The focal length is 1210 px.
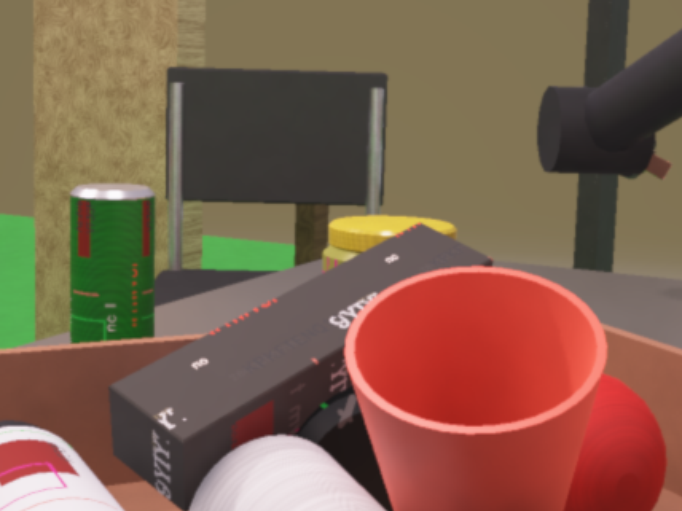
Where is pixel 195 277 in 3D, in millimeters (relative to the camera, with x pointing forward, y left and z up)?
(2261, 273, -42)

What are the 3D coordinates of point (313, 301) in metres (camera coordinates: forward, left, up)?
(0.517, 0.012, -0.020)

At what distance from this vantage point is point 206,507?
448mm

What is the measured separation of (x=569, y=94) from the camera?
111.0cm

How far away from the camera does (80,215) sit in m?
0.739

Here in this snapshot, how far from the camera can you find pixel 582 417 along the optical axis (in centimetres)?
38.0

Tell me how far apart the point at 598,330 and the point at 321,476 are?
0.373 ft

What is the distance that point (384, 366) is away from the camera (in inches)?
16.73

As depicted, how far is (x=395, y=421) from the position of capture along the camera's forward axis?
1.219ft

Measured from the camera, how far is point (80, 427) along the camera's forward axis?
1.945 ft

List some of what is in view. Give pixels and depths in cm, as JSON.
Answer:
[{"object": "cup", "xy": [477, 378], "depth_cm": 44.5}, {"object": "box", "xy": [260, 366], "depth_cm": 47.8}]

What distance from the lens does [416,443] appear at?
0.373 m
